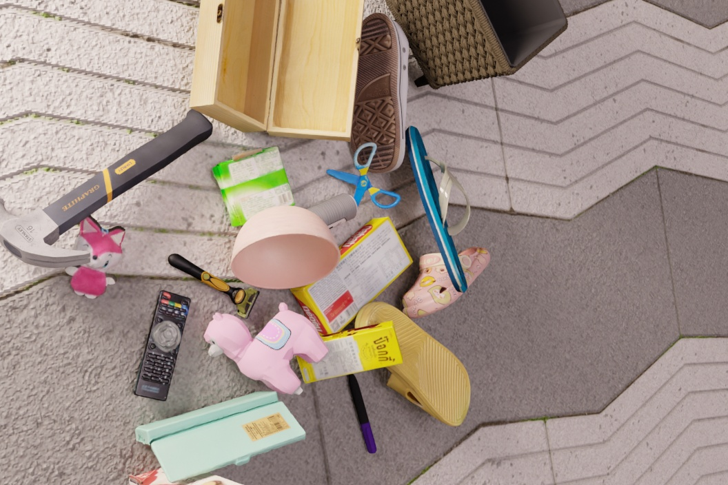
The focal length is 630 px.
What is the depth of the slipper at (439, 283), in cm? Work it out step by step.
Edge pixels: (474, 247), (411, 318)
Physical span parallel to the image plane ≈ 15.8 cm
Span in pixels = √((474 - 411)² + (318 - 247)²) = 95 px
Depth = focal length × physical span / span in pixels = 630 × 15.8 / 95 = 104.8 cm
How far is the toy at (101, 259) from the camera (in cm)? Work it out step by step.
Edge pixels: (115, 226), (91, 299)
Physical span parallel to the image plane ≈ 9.5 cm
Span in pixels = √((115 - 91)² + (299 - 226)²) = 77 px
Depth = focal length × physical span / span in pixels = 630 × 9.5 / 77 = 77.7 cm
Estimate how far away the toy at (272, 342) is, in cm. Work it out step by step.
Edge pixels: (204, 333), (302, 391)
Physical span parallel to the image plane ≈ 15.7 cm
Span in pixels = √((302 - 204)² + (391 - 333)²) = 114 px
Depth = focal length × physical span / span in pixels = 630 × 15.7 / 114 = 86.8 cm
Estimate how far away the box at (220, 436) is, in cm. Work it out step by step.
Edge pixels: (155, 455), (293, 415)
Physical span parallel to the image plane ≈ 18.4 cm
Span in pixels = √((293 - 155)² + (455 - 415)²) = 144 px
Depth = focal length × physical span / span in pixels = 630 × 18.4 / 144 = 80.5 cm
